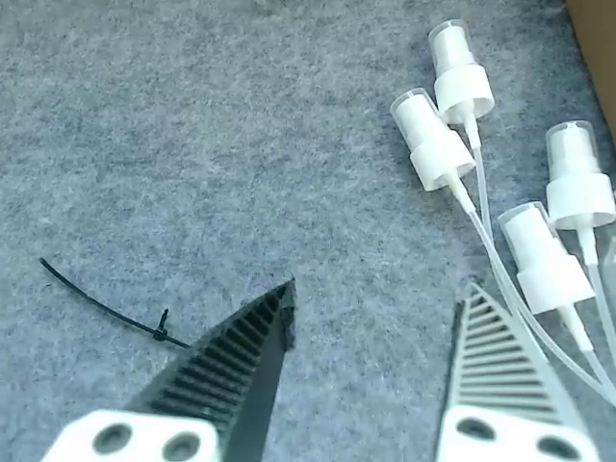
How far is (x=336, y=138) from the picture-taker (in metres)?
0.209

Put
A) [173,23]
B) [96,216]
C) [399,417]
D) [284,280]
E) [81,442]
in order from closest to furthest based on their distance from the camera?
1. [81,442]
2. [399,417]
3. [284,280]
4. [96,216]
5. [173,23]

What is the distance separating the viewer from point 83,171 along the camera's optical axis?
0.227 meters

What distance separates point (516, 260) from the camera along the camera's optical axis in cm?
17.6

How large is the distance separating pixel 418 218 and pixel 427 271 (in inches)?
0.96

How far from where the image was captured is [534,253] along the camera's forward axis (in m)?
0.169

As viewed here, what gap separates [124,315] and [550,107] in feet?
0.712

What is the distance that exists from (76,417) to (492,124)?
23.0 centimetres

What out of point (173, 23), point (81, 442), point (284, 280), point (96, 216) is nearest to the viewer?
point (81, 442)

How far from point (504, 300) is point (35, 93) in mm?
265

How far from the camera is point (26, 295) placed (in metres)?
0.215

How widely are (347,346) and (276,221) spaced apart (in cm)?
6.5

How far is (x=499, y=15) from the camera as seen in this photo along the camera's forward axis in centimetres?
21.1

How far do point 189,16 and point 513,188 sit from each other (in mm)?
190

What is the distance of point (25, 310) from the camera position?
0.213 metres

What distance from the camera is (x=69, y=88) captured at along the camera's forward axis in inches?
9.49

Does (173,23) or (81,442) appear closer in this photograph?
(81,442)

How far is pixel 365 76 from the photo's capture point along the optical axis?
0.703 ft

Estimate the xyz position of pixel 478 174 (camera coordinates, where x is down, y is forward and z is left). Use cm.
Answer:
(-2.4, 19.2, -7.5)

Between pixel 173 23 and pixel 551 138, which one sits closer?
pixel 551 138

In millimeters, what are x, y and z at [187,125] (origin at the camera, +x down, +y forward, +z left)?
(-54, 224, 62)

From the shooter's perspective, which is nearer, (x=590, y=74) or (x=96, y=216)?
(x=590, y=74)

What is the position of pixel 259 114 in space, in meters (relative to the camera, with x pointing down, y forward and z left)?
(-0.058, 0.218, 0.025)
